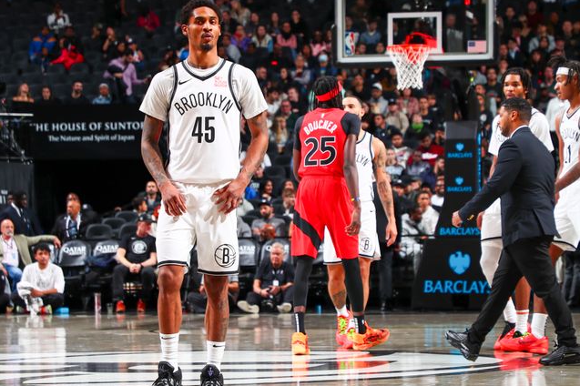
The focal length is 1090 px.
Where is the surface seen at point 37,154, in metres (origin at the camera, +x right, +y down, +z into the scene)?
(-4.62, -0.71, 20.18)

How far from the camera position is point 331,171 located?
879cm

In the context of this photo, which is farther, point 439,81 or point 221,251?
point 439,81

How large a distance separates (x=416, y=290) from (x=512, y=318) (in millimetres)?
5614

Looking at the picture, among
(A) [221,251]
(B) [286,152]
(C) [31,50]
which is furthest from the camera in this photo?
(C) [31,50]

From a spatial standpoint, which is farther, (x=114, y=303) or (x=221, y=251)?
(x=114, y=303)

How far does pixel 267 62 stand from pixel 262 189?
4681 millimetres

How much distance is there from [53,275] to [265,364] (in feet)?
28.1

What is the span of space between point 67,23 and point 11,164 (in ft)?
21.9

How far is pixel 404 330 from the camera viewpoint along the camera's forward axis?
11.0 metres

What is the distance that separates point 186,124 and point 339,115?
2.75m

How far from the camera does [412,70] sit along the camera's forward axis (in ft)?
46.8

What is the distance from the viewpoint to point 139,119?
20.1m

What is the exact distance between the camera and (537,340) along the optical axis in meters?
8.44

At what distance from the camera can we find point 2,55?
953 inches

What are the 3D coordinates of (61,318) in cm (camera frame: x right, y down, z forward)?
(-296, 162, 1426)

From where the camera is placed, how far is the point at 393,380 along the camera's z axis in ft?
22.1

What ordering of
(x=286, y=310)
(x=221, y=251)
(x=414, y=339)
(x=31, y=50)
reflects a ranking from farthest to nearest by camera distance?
(x=31, y=50)
(x=286, y=310)
(x=414, y=339)
(x=221, y=251)

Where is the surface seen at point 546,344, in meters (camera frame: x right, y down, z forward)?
(2.00, 1.18, 8.47)

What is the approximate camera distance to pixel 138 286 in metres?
16.2

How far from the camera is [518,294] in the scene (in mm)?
8734

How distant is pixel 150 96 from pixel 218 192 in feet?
2.25

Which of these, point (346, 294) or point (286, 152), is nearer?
point (346, 294)
